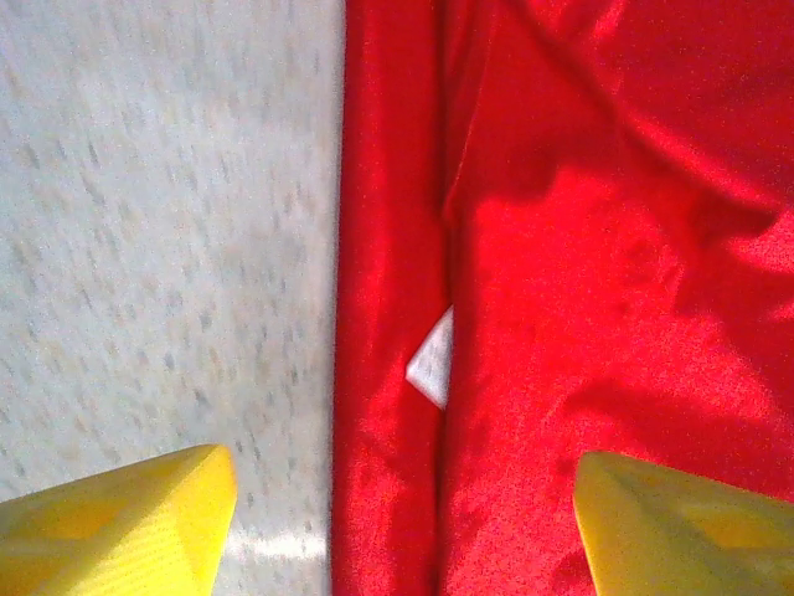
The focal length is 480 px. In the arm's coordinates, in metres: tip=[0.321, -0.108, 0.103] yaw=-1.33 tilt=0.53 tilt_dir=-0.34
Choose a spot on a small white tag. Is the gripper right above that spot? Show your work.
Small white tag: at (432, 360)
Where the gripper would land: (331, 382)
Gap right in the image ≈ 0.039 m
Gap up in the image ≈ 0.007 m
Image right, in the arm's axes = (cos(yaw), sin(yaw)) = (cos(-1.33), sin(-1.33)) = (0.238, -0.971)
Image up, in the arm's axes = (-sin(yaw), cos(yaw)) = (0.971, 0.238)
Move = gap right × image right + gap up × image up = 0.039 × (0.238, -0.971) + 0.007 × (0.971, 0.238) = (0.016, -0.036) m
New position = tip + move = (0.321, -0.108) + (0.016, -0.036) = (0.337, -0.144) m
Length of the move = √(0.016² + (-0.036)²) = 0.039 m
Lined up (within 0.02 m)? 0.039 ≥ 0.02, so no
